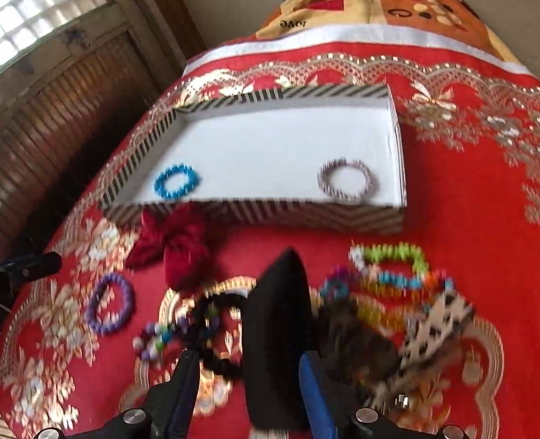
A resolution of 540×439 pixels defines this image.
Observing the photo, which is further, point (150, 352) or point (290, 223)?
point (290, 223)

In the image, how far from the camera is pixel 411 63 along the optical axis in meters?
0.399

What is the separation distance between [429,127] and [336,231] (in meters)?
0.209

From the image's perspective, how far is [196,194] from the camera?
12.89 inches

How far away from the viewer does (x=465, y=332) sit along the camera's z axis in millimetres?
164

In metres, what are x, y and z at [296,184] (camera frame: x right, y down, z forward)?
(0.026, -0.035, 0.295)

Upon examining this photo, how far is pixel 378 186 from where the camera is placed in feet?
0.875

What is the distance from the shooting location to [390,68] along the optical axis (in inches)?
15.99

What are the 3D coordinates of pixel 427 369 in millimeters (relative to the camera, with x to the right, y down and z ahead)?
(93, 79, 136)

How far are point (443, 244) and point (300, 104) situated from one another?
0.273 m

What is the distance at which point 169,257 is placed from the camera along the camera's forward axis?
25.3 cm

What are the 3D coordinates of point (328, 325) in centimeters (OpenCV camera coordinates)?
(3.6, 6.3, 17.0)

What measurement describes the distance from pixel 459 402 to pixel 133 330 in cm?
26.7

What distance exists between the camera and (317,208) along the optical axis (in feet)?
0.751

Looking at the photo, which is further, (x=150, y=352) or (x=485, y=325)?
(x=150, y=352)

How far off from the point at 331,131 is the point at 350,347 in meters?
0.262

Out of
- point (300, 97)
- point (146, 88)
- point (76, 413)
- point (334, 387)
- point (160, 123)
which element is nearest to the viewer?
point (334, 387)

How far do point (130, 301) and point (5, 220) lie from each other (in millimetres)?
394

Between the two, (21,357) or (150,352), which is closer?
(150,352)

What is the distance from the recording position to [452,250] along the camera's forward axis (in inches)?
8.23

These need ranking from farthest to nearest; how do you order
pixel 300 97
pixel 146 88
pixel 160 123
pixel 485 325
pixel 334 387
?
pixel 146 88
pixel 160 123
pixel 300 97
pixel 485 325
pixel 334 387

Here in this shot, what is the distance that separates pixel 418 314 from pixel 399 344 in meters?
0.026

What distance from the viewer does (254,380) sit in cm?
15.1
